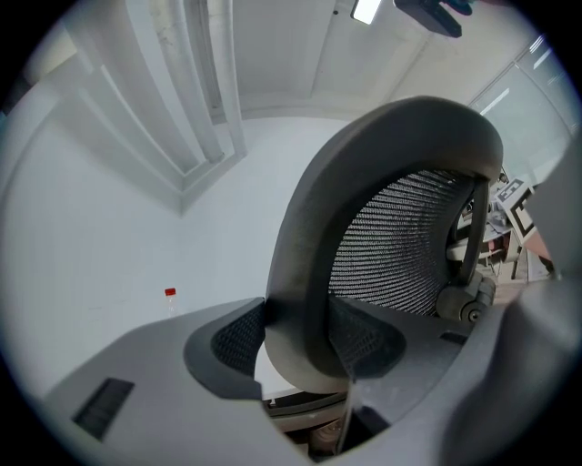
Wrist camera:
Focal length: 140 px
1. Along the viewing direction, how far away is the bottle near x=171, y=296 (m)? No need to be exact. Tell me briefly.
Estimated at 0.30 meters.
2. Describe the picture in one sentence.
A fisheye view past a gripper's grey and black parts shows a dark, rounded object with a mesh panel in a white-walled room, with a small red-topped item to the left and clutter to the right.
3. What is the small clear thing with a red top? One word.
Bottle
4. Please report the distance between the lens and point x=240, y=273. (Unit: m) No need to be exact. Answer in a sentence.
I'd say 0.75 meters.
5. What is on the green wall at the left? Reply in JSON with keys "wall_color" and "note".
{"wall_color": "white", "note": "The wall at the left is white, not green; a small item with a red top is seen in front of it."}
